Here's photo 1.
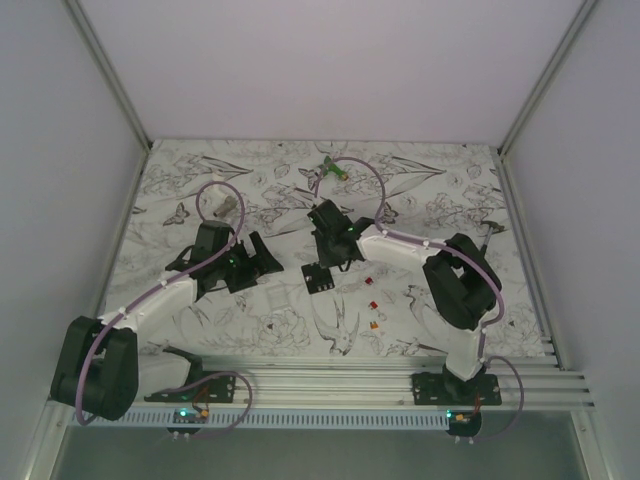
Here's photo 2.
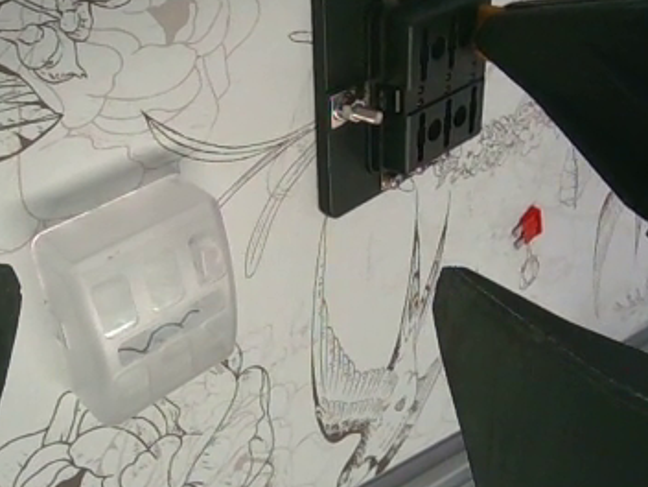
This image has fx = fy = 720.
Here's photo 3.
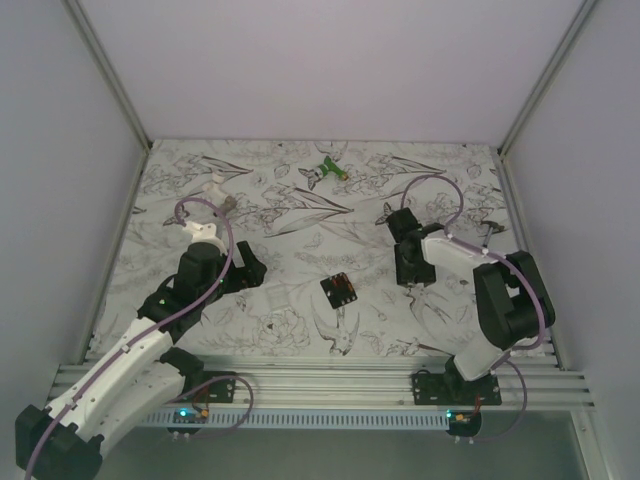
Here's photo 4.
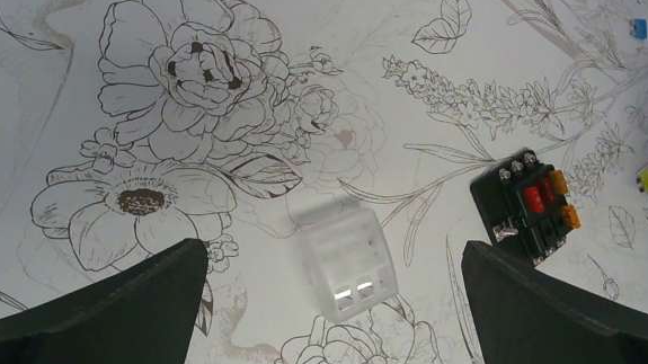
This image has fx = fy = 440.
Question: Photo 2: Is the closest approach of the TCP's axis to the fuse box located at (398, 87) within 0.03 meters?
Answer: no

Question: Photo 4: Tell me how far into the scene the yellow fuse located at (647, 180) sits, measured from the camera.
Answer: 0.420 meters

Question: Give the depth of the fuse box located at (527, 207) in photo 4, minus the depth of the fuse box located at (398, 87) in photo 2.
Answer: 0.085 meters

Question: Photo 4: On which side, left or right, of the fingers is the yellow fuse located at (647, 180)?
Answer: right

